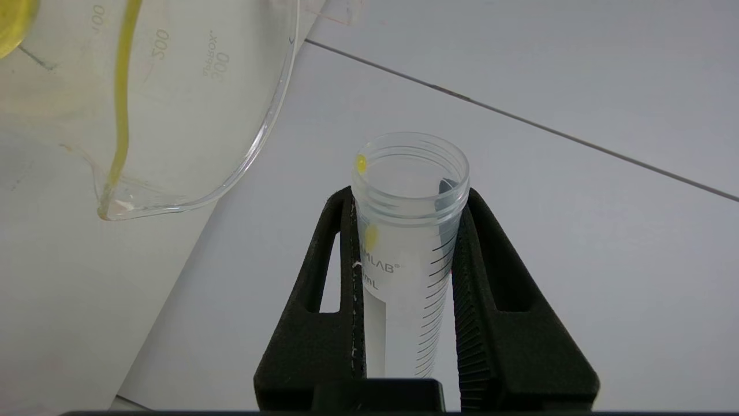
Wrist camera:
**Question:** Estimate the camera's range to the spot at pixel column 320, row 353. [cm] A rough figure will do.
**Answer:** 10

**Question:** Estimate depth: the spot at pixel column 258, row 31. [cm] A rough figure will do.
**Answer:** 32

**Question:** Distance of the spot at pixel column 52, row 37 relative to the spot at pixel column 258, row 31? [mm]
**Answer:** 183

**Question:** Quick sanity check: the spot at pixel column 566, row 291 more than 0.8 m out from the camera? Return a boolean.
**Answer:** False

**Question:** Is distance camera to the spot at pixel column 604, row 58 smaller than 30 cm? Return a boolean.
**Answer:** False

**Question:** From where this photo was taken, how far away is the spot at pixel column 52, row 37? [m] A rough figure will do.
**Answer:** 0.15

